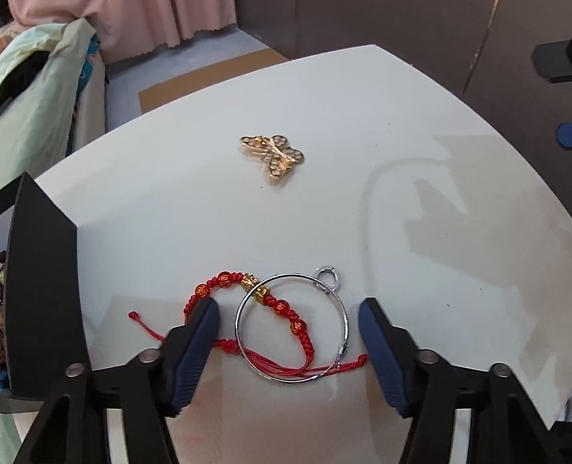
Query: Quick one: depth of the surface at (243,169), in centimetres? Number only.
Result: 16.2
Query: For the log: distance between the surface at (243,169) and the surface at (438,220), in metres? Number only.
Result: 0.121
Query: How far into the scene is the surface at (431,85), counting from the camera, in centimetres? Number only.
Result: 21.0
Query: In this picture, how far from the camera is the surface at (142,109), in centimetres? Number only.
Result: 92.5
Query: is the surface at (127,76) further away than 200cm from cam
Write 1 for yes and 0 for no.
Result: 0
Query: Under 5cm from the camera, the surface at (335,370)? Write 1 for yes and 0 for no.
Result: 0
